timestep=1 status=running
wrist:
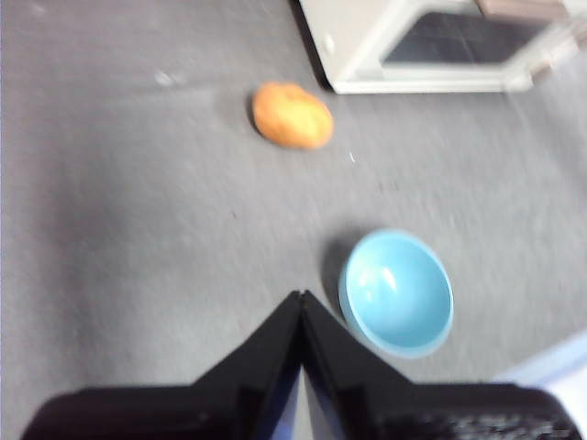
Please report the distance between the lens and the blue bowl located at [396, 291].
Looks like 0.453m.
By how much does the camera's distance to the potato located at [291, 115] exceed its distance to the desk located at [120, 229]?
by 0.062m
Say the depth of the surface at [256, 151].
Maybe 0.464m.
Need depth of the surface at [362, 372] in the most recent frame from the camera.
Maybe 0.082m.
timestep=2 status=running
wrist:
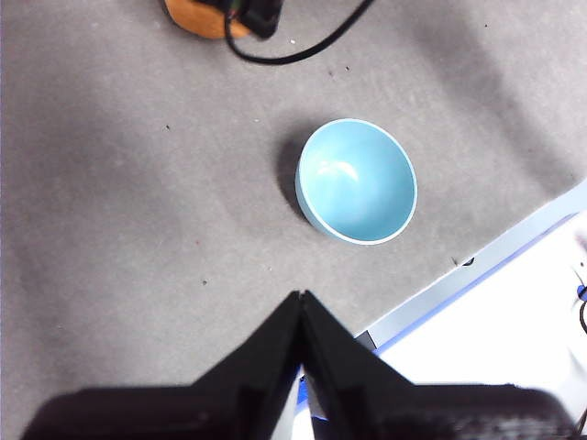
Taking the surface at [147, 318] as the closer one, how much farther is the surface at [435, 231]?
0.122m behind.
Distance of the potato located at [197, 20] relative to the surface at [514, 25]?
It comes to 0.463m.
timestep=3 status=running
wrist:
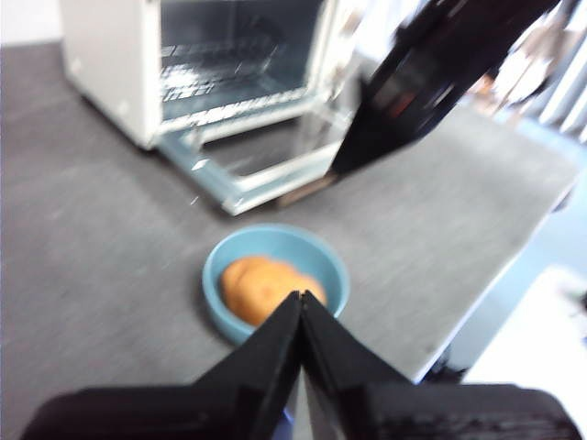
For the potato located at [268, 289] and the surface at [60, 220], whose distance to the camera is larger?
The surface at [60, 220] sits farther back.
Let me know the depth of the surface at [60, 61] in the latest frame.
Roughly 0.658m.
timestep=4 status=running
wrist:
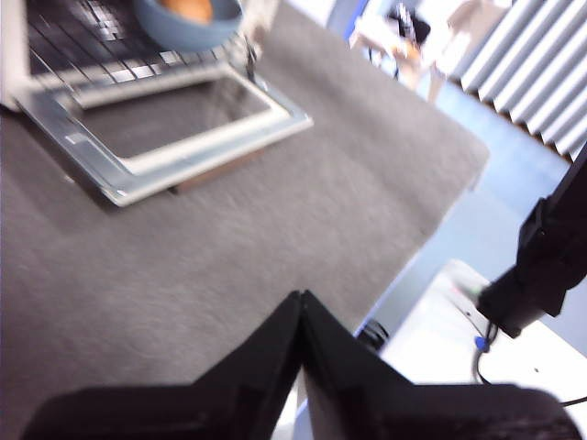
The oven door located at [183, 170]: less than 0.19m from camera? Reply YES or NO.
NO
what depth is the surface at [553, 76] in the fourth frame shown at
Around 2.874m.
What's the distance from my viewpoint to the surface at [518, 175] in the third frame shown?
Maybe 0.692m.
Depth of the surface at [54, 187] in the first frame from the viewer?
It's about 0.371m away.
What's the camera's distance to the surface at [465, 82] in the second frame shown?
The surface at [465, 82] in the second frame shown sits about 0.535m away.
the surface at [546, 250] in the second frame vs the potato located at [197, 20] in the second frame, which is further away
I'd go with the surface at [546, 250] in the second frame.
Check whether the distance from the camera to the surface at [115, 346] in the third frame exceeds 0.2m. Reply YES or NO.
YES
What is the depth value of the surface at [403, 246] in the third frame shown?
Roughly 0.497m.
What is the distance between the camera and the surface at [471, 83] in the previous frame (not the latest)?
Around 0.306m.
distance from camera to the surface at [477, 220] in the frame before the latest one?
About 0.569m.
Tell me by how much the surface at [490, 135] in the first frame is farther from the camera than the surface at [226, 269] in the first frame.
The surface at [490, 135] in the first frame is farther by 0.223m.
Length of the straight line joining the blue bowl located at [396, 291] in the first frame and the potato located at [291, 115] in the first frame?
Around 0.221m, point to point.
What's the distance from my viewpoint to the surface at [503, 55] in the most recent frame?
It's roughly 2.997m from the lens.
